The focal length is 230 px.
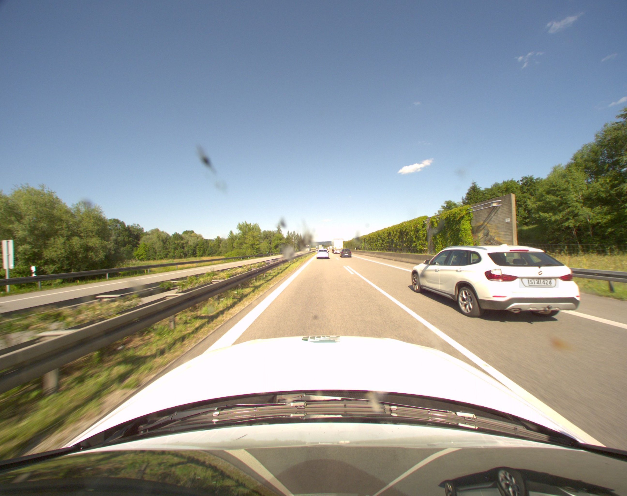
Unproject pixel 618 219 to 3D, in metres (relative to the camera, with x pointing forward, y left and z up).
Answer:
(26.53, -33.96, 3.07)

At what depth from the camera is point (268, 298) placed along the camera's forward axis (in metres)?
7.12

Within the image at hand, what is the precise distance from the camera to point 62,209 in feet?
90.8

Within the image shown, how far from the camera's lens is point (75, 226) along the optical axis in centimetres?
2783

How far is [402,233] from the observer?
3056 cm

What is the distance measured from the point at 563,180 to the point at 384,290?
117 feet

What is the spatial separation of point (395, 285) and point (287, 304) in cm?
478

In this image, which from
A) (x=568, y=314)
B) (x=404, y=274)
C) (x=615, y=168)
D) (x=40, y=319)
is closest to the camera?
(x=40, y=319)

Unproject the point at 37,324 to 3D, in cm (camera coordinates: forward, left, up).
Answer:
(288, 344, -94)

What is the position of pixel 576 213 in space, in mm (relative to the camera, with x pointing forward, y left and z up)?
(32555, -35868, 4570)

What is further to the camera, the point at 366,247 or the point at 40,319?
the point at 366,247

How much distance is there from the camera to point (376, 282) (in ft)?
33.0

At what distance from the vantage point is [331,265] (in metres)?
20.4

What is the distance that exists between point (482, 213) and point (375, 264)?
8377 millimetres

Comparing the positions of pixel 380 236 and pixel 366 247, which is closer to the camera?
pixel 380 236

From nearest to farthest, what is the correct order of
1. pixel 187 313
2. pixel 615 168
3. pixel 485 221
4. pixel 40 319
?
1. pixel 40 319
2. pixel 187 313
3. pixel 485 221
4. pixel 615 168

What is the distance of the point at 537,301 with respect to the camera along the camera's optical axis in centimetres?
361

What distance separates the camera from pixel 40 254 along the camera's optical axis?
28.3 m

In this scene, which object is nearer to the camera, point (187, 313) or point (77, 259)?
point (187, 313)

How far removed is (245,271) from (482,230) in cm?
1535

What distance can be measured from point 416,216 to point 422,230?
2.47 meters

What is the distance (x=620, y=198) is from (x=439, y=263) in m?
38.9

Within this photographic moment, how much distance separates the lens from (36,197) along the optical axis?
2696cm
